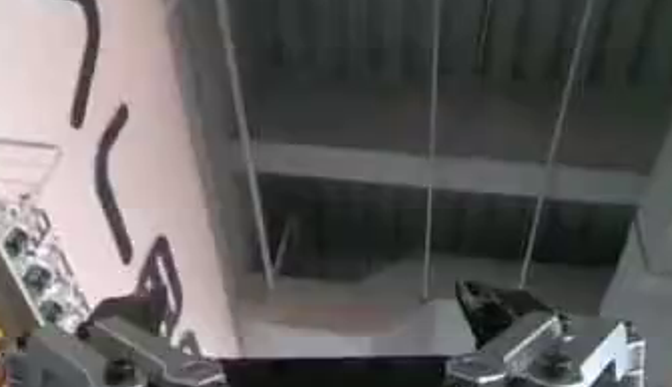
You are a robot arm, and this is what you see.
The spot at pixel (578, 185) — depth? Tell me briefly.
The distance from the camera to the spot at pixel (578, 185) is 4.5ft.
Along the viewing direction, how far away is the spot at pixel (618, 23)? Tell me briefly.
The spot at pixel (618, 23) has a depth from the camera of 4.3ft.
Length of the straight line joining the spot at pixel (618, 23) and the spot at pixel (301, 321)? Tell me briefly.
The distance of the spot at pixel (618, 23) from the spot at pixel (301, 321) is about 3.4ft.
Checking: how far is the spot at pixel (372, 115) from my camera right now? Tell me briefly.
The distance from the camera to the spot at pixel (372, 115) is 4.7ft.
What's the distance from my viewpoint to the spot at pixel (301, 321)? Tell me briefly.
The camera sees the spot at pixel (301, 321) at a depth of 5.7ft.
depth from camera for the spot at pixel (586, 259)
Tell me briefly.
The distance from the camera to the spot at pixel (586, 259) is 5.7ft.
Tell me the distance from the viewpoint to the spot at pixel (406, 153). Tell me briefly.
The spot at pixel (406, 153) is at a depth of 4.5ft.
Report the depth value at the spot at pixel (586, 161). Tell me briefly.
Seen from the camera, the spot at pixel (586, 161) lies at a depth of 4.4ft.
